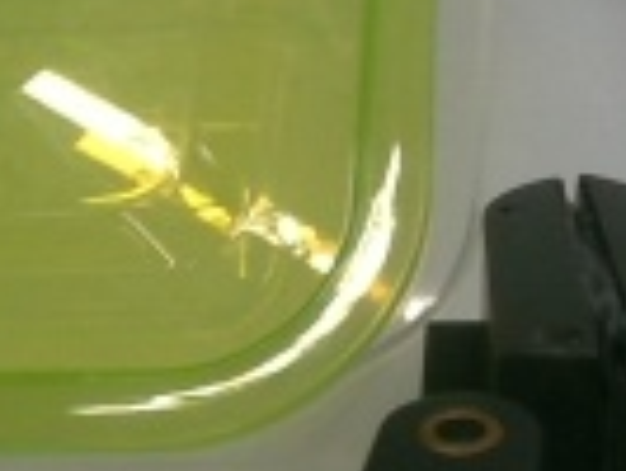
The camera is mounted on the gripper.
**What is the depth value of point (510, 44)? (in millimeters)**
about 160 mm

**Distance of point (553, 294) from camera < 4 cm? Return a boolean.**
false

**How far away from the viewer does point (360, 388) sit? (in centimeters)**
about 13.2 cm

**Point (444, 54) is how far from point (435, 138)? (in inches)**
about 0.7 in

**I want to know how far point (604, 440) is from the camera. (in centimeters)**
about 7.7 cm

